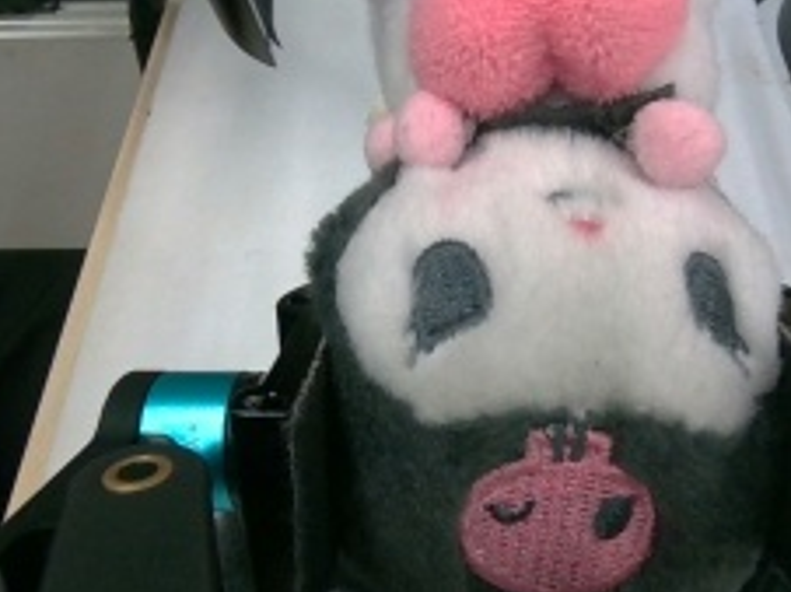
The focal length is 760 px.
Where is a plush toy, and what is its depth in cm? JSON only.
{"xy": [540, 467], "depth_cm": 6.1}
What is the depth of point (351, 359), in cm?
6.5
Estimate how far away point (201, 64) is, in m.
0.370
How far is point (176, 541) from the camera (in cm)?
5.8
